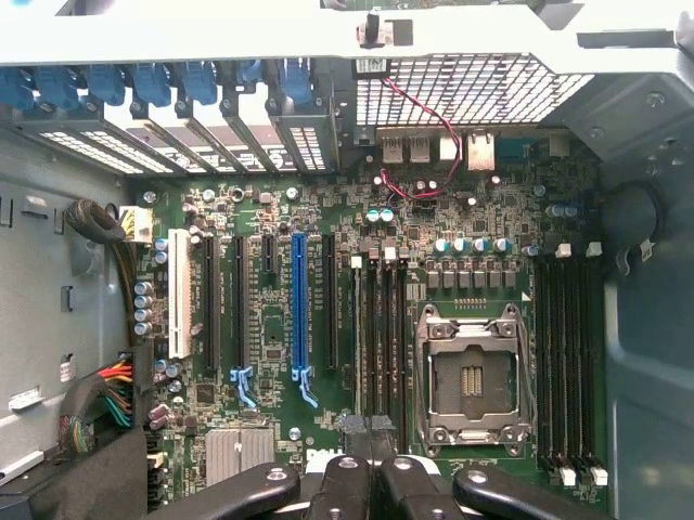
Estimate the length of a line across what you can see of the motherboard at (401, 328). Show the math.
Real size ≈ 32.0 cm
Edge pixels: (142, 335), (600, 323)
Size in pixels = √((600 - 142)² + (335 - 323)²) = 458 px
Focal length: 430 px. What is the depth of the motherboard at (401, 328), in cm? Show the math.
Distance = focal length × real size / size in pixels = 430 × 32.0 / 458 = 30.0 cm
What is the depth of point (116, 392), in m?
0.266
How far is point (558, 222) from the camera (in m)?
0.297
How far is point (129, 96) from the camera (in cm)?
18.9
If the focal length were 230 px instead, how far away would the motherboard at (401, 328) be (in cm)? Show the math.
Distance = focal length × real size / size in pixels = 230 × 32.0 / 458 = 16.1 cm
